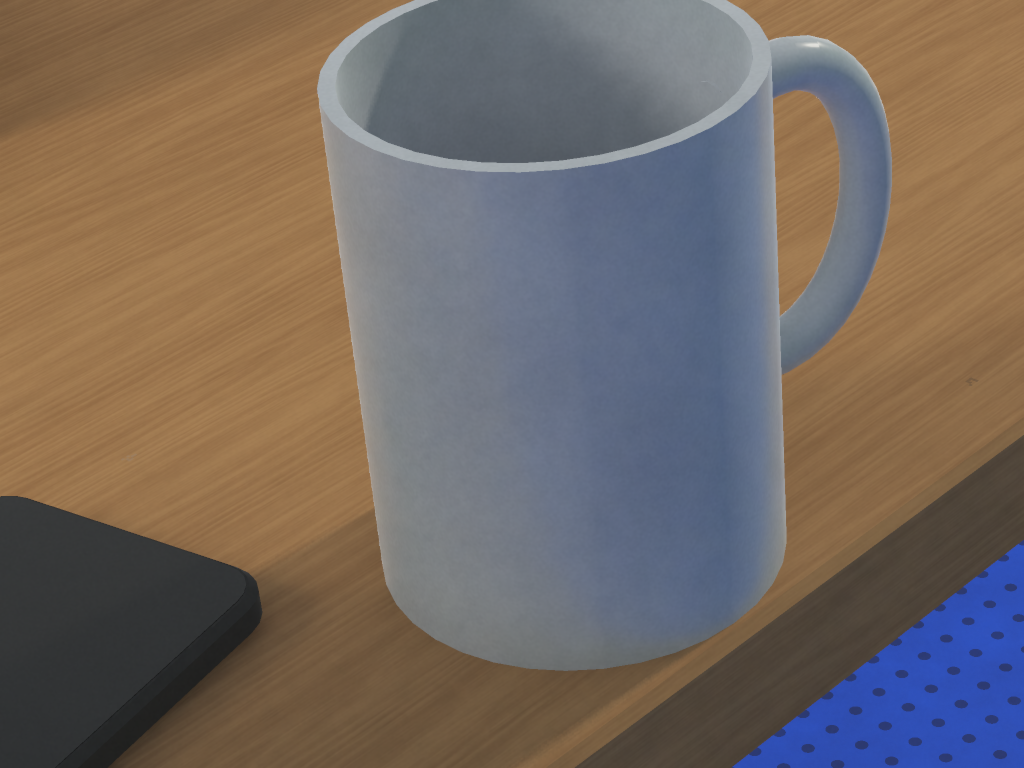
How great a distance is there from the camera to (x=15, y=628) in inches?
18.00

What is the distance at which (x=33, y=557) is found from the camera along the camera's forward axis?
0.475m

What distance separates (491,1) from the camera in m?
0.456

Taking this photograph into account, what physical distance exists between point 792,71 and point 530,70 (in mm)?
48

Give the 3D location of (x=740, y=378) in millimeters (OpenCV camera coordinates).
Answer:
(39, -1, 431)

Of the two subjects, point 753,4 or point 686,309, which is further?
point 753,4

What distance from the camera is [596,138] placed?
1.546 feet

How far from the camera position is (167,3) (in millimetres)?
707

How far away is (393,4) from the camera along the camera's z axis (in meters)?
0.694

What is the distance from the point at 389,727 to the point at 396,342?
0.067 m

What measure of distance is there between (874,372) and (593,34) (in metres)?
0.104

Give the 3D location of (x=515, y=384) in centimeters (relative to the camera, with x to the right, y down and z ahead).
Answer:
(0.1, 0.0, 41.6)

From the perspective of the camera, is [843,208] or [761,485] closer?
[761,485]

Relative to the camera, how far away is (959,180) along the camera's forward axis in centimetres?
58.5

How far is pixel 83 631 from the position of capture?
45.5cm

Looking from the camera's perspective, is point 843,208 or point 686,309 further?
point 843,208

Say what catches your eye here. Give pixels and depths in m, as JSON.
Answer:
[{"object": "mug", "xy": [582, 309], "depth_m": 0.408}]

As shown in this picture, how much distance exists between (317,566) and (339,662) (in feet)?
0.098
